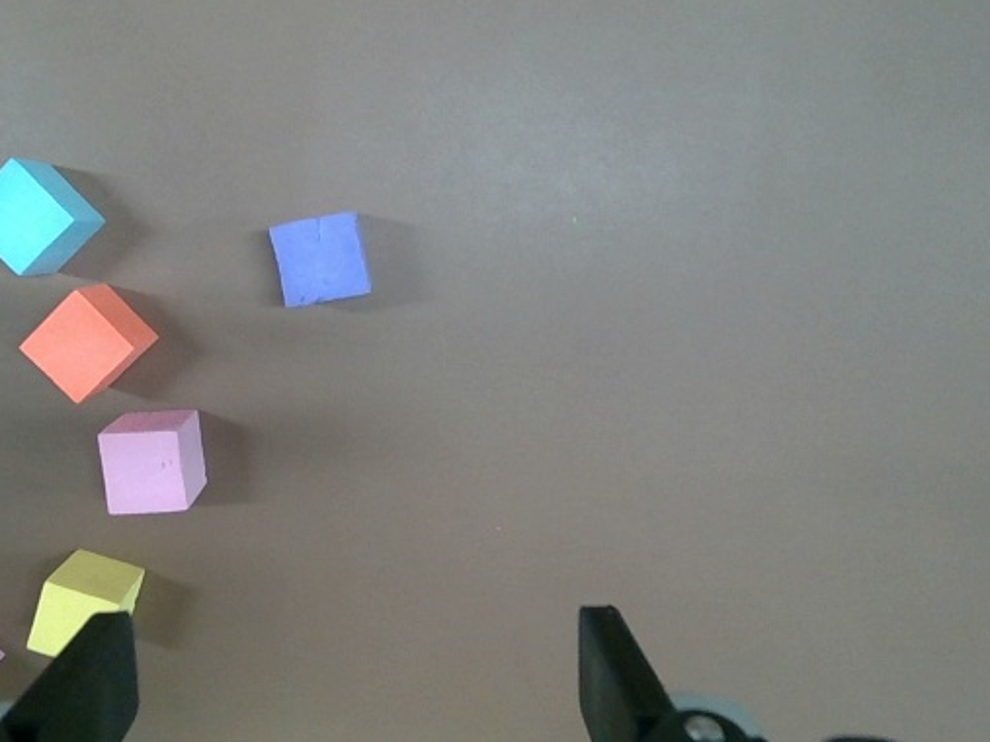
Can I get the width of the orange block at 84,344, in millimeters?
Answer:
76mm
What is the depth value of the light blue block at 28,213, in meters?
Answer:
0.530m
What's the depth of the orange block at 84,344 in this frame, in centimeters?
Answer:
54.1cm
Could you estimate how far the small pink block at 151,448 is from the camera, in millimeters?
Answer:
553mm
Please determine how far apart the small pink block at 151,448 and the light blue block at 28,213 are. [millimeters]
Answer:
188mm
